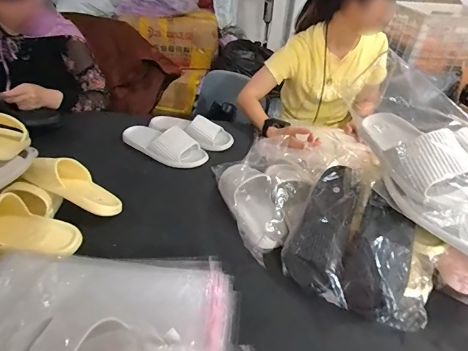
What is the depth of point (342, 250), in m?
0.604
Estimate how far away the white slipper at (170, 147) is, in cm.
99.8
